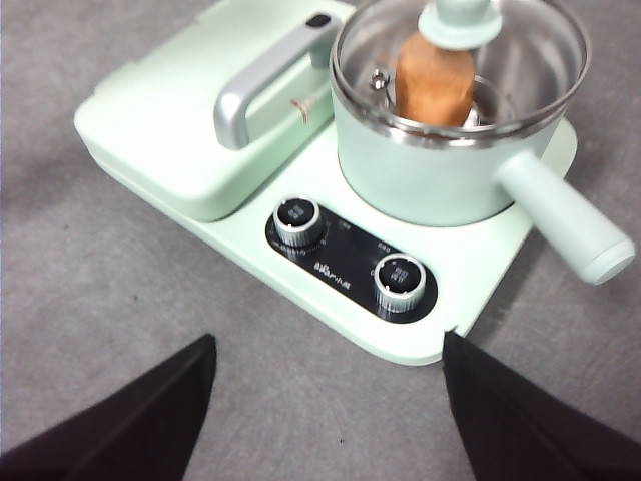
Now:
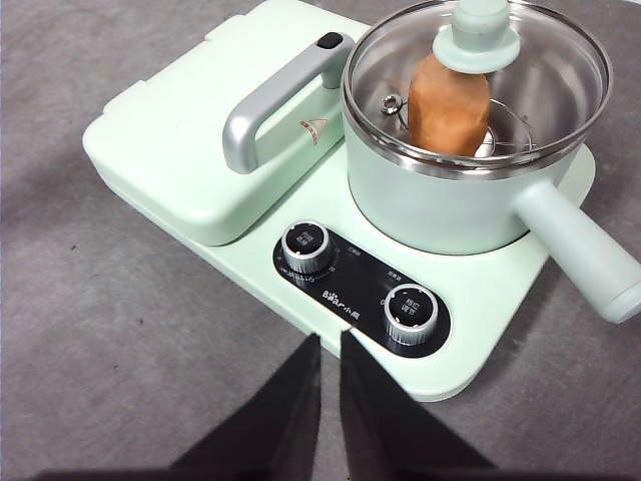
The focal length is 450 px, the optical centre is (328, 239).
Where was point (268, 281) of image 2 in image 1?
[261, 254]
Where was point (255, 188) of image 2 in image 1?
[247, 165]
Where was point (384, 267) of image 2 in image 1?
[373, 239]
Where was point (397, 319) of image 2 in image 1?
[386, 287]
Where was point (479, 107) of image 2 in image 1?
[463, 82]
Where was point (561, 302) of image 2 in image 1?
[545, 272]
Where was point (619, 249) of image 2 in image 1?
[596, 213]
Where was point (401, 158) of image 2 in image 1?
[389, 131]
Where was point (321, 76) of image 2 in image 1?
[309, 55]
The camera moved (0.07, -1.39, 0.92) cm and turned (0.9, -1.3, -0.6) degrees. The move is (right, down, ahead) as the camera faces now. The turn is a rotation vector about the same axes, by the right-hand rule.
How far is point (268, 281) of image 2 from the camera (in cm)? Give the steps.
In image 1: (261, 254)
Lens distortion: small
With the camera's turn undone = (261, 254) rotated by (-0.9, 1.3, 0.6) degrees = (271, 260)
Shift in y = 260 - 281 = -21 px
Pixels from centre = 260 - 239 = 21 px
Depth = (focal length · move down - pixels from centre · move ahead) / shift = (450 · (-1.39) - 21 · 0.92) / (-21) = (-625.5 - 19.32) / (-21) = -644.82 / (-21) = 30.7 cm
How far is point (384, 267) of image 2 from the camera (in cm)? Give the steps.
In image 1: (373, 239)
Lens distortion: small
With the camera's turn undone = (373, 239) rotated by (-0.9, 1.3, 0.6) degrees = (383, 247)
Shift in y = 247 - 267 = -20 px
Pixels from centre = 247 - 239 = 8 px
Depth = (focal length · move down - pixels from centre · move ahead) / shift = (450 · (-1.39) - 8 · 0.92) / (-20) = (-625.5 - 7.36) / (-20) = -632.86 / (-20) = 31.6 cm
